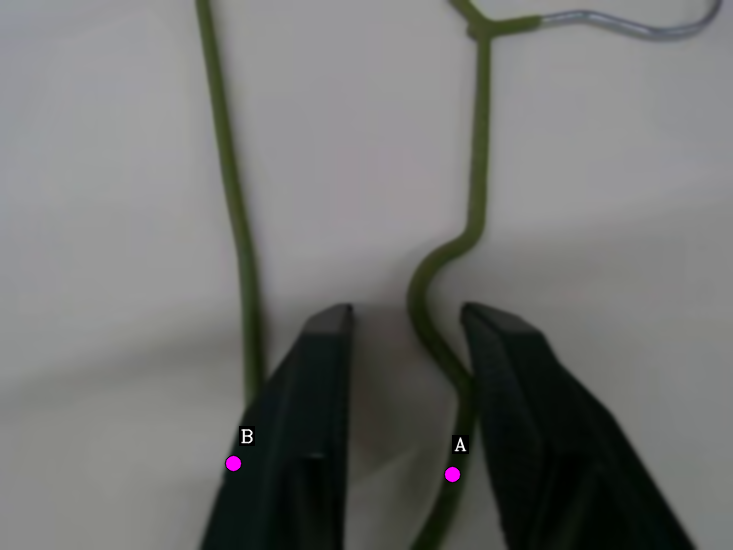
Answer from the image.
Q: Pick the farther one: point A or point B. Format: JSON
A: {"result": "point A"}
